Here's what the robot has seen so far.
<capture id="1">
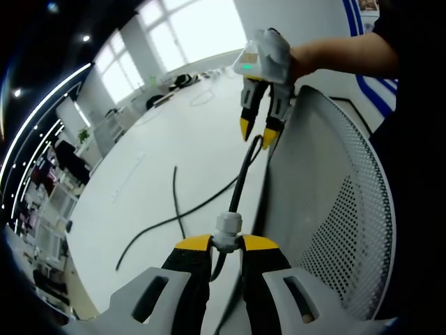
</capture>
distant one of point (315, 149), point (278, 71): point (315, 149)
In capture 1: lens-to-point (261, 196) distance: 336 millimetres
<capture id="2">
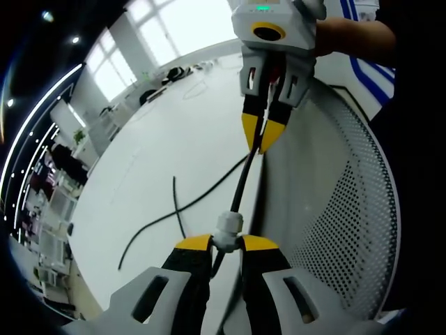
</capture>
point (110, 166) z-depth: 680 millimetres
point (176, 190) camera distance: 405 millimetres
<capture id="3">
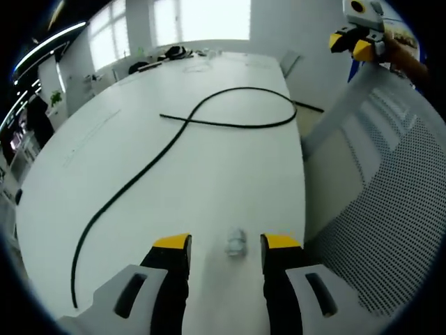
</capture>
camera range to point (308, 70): 1515 millimetres
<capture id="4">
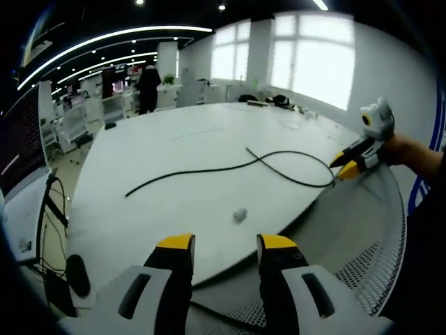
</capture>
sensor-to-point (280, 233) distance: 297 millimetres
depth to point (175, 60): 4266 millimetres
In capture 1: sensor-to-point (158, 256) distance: 298 millimetres
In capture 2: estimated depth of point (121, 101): 2768 millimetres
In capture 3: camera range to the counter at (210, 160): 244 millimetres
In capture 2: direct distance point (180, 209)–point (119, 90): 3917 millimetres
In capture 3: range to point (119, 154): 255 millimetres
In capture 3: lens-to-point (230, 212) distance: 189 millimetres
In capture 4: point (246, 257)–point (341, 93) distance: 2534 millimetres
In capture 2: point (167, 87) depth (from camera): 1259 millimetres
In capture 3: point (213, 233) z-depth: 169 millimetres
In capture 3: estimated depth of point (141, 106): 391 millimetres
